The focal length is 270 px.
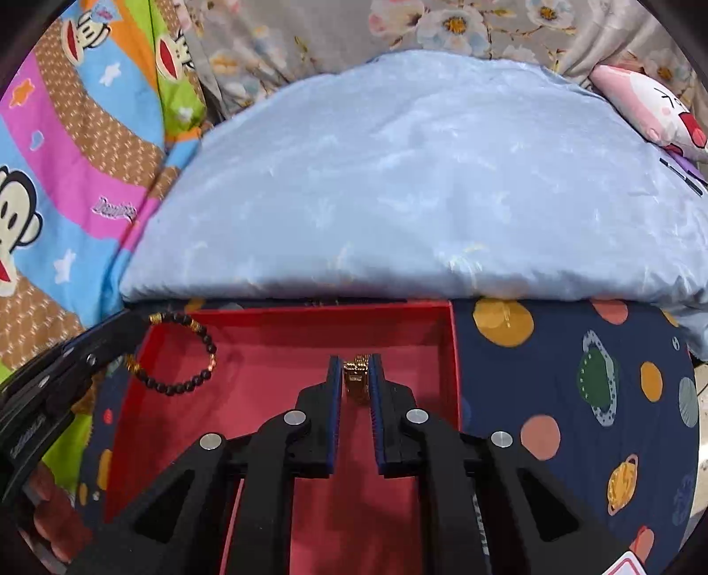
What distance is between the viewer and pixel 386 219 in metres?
0.217

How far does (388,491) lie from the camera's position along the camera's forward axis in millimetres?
132

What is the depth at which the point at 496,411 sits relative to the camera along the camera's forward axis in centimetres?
14.5

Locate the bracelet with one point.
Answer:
[187, 354]

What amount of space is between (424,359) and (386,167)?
0.659 ft

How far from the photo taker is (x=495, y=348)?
168mm

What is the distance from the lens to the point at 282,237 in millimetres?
233

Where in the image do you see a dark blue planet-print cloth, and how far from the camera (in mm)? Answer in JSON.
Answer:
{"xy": [575, 397], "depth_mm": 131}

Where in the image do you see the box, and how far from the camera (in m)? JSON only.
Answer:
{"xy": [411, 319], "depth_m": 0.158}

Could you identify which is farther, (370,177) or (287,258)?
(370,177)

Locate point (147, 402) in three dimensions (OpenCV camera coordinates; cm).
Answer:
(-18.1, 9.1, 17.4)

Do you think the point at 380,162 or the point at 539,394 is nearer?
the point at 539,394

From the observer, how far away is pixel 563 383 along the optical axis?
5.53 inches

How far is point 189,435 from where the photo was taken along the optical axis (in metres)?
0.175

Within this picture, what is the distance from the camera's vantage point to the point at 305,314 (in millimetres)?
169

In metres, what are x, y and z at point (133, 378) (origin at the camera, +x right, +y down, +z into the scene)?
(-0.183, 0.067, 0.164)

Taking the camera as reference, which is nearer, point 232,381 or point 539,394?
point 539,394

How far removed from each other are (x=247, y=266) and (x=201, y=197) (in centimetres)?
20.8

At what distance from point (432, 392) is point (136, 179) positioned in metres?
0.571

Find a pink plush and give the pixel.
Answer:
[654, 115]

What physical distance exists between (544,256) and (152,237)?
0.463 metres

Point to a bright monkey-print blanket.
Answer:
(66, 155)
